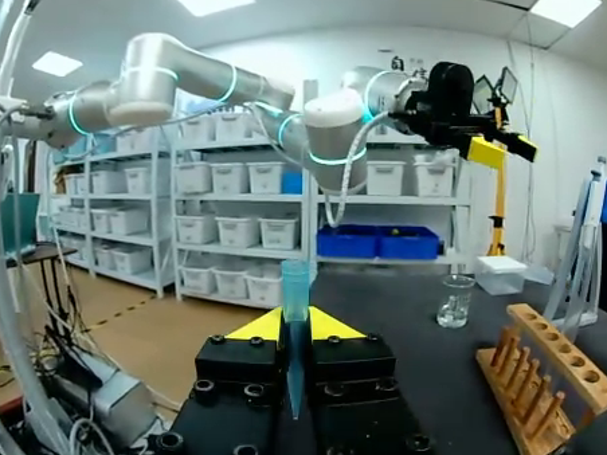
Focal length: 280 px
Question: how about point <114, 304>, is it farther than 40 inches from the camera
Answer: Yes.

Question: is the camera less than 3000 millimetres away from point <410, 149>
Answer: Yes.

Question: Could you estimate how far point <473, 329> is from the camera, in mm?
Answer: Somewhere near 416 millimetres.

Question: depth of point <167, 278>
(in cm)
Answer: 249.9 centimetres, roughly.

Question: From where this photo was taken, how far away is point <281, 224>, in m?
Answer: Its depth is about 2.087 metres.

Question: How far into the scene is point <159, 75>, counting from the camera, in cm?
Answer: About 41.9 centimetres from the camera.

